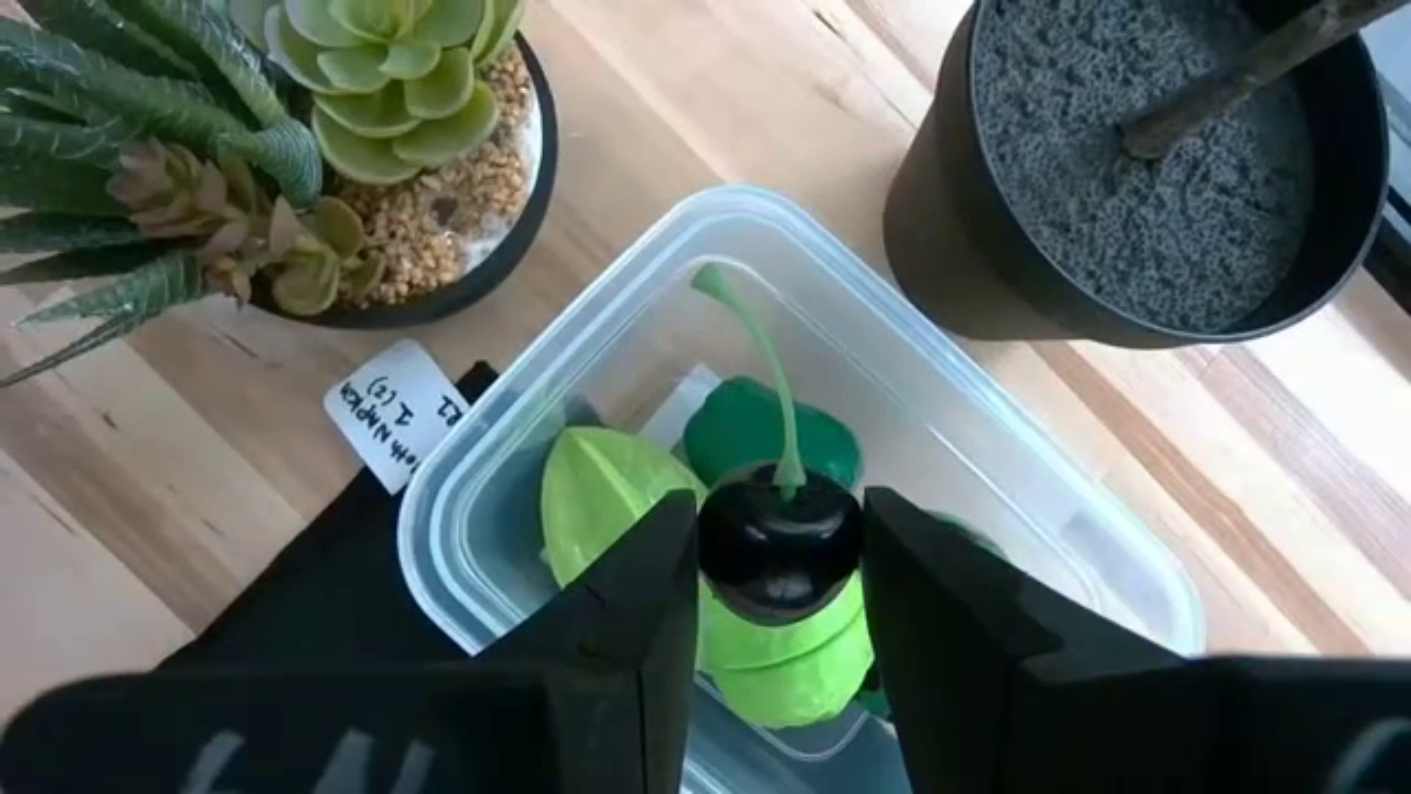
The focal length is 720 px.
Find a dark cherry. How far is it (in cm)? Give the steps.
Pixel: (777, 548)
Edges: (780, 490), (780, 625)
Size in the image = 625 - 490 = 135 px
Real size ≈ 1.9 cm
Distance = focal length × real size / size in the image = 720 × 1.9 / 135 = 10.1 cm
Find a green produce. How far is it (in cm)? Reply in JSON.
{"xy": [600, 495], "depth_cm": 19.4}
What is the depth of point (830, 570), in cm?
10.0
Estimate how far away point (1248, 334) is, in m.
0.174
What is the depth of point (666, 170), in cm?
25.8
